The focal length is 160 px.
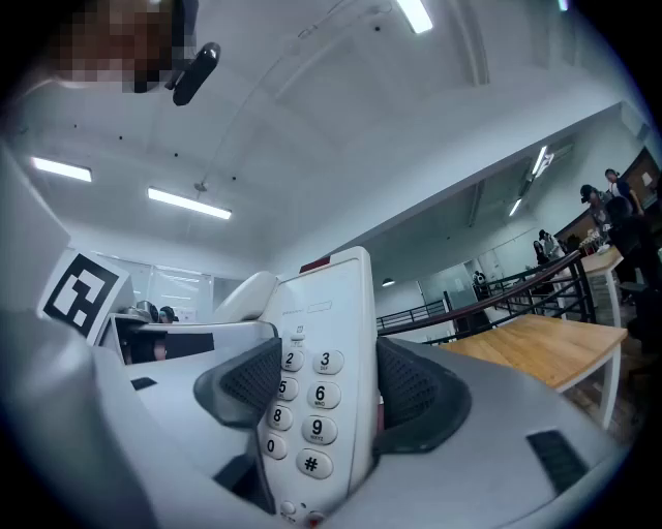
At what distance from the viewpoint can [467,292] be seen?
5269mm

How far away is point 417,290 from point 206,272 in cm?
733.9

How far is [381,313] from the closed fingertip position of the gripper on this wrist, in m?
7.74

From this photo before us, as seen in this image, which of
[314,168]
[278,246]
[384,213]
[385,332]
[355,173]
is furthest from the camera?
[278,246]

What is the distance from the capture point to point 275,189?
2.81 meters

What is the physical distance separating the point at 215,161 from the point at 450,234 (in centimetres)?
778.5

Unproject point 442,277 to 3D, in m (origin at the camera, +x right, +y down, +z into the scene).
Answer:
(5.018, 0.748, 6.042)

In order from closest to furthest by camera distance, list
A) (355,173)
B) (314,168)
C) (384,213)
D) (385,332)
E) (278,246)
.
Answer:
(385,332), (384,213), (355,173), (314,168), (278,246)

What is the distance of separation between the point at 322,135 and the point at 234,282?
315.8 centimetres

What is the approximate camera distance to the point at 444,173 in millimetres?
1353

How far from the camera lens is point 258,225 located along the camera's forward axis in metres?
3.50

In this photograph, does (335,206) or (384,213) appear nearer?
(384,213)

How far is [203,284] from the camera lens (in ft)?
7.84

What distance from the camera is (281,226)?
3.29 metres

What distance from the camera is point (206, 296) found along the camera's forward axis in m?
2.35

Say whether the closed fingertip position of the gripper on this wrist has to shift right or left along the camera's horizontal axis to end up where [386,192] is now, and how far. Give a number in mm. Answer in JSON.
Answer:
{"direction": "right", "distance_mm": 723}

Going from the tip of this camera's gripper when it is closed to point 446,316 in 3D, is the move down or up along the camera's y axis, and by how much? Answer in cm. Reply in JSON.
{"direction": "down", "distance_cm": 46.6}

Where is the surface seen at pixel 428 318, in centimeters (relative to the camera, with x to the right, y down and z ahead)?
(96.7, 56.7, 131.8)

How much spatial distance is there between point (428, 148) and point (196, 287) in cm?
416.6

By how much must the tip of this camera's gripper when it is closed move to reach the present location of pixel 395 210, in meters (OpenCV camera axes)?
(0.775, -0.639, 1.576)

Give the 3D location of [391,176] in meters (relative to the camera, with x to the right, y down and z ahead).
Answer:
(0.801, -1.094, 1.792)

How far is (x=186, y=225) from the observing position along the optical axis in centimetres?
243.9

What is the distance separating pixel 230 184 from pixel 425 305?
7.45 metres

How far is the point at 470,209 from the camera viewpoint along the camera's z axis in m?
4.03

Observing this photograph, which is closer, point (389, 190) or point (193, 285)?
point (389, 190)

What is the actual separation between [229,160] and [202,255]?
1841mm
